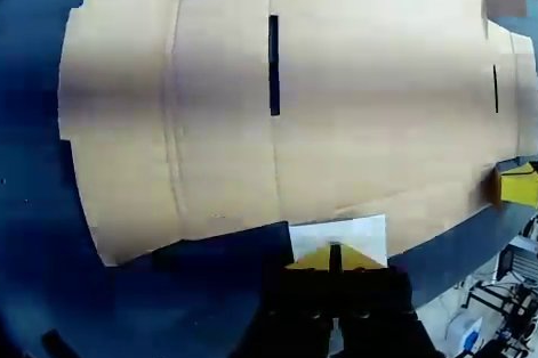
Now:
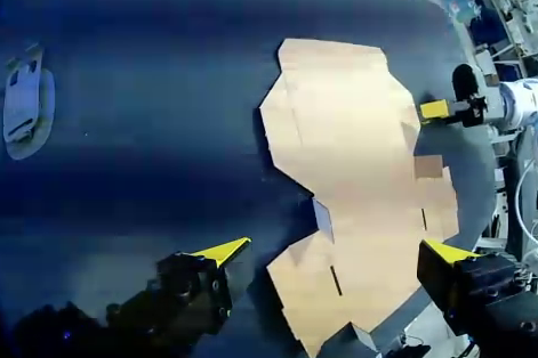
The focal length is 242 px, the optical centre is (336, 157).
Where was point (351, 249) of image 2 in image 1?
[337, 7]
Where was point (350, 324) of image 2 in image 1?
[285, 232]
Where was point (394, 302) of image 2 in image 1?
[421, 229]
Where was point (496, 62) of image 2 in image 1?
out of view
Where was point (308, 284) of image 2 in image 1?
[189, 22]
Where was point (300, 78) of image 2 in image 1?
out of view
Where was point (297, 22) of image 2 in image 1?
out of view
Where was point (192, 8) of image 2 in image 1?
out of view
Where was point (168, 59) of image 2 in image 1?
out of view
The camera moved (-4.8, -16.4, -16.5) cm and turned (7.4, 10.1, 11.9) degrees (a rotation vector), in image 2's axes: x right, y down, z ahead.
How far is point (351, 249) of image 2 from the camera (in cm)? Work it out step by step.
Match in image 1: (337, 7)
Lens distortion: too large to triangulate
Depth by eye ≈ 27.1 cm
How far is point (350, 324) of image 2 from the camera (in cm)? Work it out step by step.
Match in image 1: (285, 232)
Lens distortion: too large to triangulate
Depth by eye ≈ 25.7 cm
